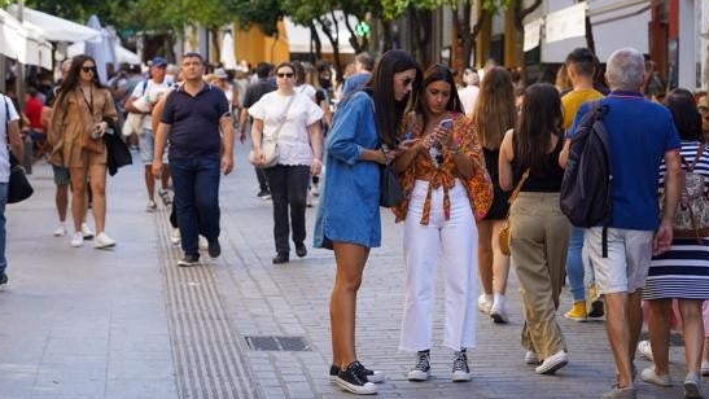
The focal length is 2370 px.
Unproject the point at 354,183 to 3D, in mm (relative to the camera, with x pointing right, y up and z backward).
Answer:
(0, 82, -11958)

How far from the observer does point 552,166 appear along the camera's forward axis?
13436mm

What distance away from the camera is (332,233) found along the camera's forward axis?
12.0m

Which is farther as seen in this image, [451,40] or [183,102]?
[451,40]

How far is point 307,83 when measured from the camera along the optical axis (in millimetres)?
29525

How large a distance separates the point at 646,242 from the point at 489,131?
4051mm

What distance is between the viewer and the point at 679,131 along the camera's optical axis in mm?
12334

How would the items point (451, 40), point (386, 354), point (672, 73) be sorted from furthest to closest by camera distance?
point (451, 40) → point (672, 73) → point (386, 354)

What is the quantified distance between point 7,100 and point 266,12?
175 feet

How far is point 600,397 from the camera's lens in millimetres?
11957

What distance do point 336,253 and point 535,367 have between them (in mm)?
1699

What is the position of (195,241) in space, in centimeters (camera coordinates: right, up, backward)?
(-135, -36, -2001)

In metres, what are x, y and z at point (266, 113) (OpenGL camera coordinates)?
(-0.80, 0.78, -21.52)

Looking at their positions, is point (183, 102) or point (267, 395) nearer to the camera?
point (267, 395)

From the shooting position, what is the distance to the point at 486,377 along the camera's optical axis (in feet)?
41.8

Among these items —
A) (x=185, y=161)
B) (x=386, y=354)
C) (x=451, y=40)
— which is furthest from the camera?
(x=451, y=40)

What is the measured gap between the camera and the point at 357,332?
14945 millimetres

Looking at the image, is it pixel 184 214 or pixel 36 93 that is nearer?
pixel 184 214

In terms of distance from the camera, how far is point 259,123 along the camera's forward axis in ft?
70.3

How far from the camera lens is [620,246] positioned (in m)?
11.6

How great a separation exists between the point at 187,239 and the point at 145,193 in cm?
1255

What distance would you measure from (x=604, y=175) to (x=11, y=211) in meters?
16.7

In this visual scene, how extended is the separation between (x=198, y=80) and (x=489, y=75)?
5.04 m
